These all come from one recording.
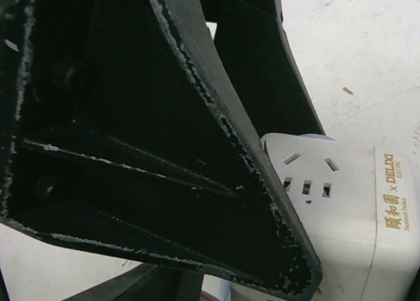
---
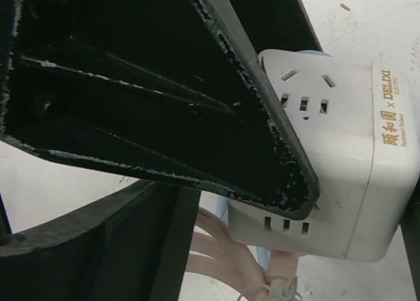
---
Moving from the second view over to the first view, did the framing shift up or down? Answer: Up.
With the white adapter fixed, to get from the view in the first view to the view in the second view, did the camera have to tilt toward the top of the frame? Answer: No.
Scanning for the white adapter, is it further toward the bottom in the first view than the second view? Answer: Yes.
